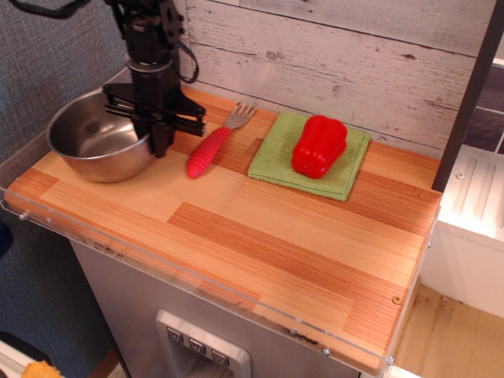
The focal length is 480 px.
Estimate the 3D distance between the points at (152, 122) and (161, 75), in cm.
6.2
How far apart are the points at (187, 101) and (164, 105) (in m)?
0.02
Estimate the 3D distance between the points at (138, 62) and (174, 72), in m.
0.04
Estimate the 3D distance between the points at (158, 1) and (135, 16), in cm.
4.1
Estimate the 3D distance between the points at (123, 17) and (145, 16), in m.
0.02
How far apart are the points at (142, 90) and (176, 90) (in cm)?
3.9
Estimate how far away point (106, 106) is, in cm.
47.0
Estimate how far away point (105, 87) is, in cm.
45.6
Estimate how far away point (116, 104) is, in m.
0.47
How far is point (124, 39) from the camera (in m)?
0.41
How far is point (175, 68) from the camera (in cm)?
44.7
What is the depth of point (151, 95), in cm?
43.3
